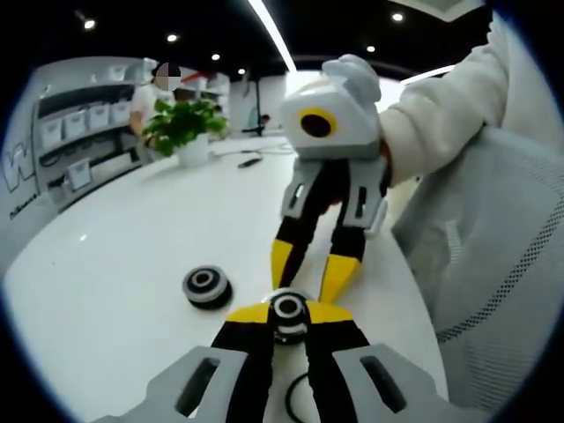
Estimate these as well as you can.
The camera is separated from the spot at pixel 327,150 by 5.7 inches.
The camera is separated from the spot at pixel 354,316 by 5.1 inches.
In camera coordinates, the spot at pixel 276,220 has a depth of 10.6 inches.
